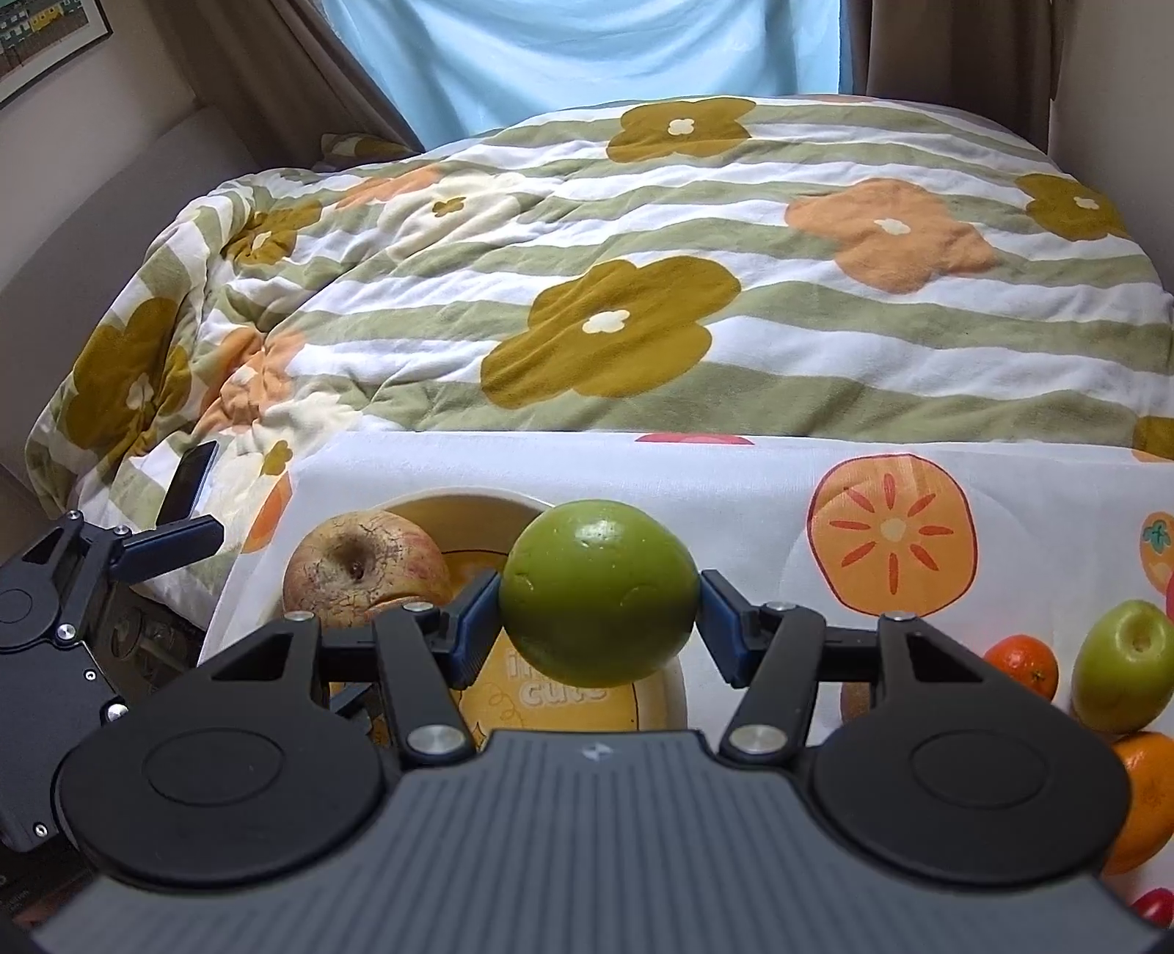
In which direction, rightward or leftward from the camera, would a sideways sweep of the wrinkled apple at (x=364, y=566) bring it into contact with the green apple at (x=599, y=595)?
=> rightward
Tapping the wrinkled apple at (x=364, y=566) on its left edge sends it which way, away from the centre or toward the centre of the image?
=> toward the centre
